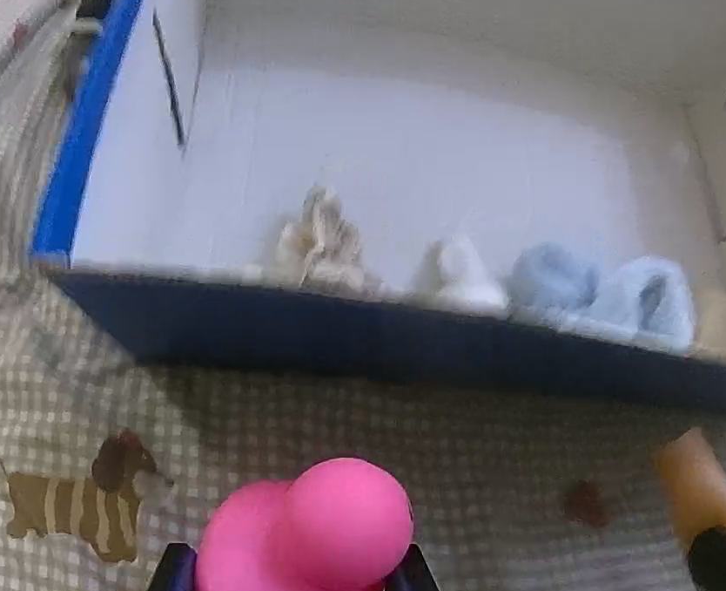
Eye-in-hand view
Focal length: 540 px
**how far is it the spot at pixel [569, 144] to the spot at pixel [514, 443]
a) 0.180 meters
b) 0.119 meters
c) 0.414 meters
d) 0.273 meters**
a

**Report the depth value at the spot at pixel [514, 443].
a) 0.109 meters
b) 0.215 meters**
b

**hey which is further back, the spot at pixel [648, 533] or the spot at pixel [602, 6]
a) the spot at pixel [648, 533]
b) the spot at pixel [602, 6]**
b

